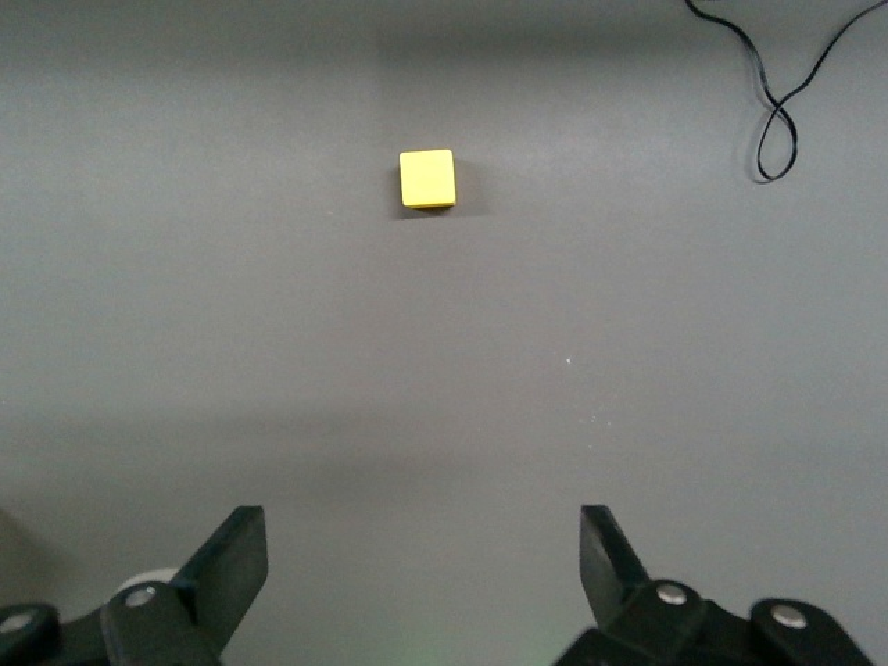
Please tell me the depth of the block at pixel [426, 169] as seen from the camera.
50.9 centimetres
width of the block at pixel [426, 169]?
5.0 centimetres
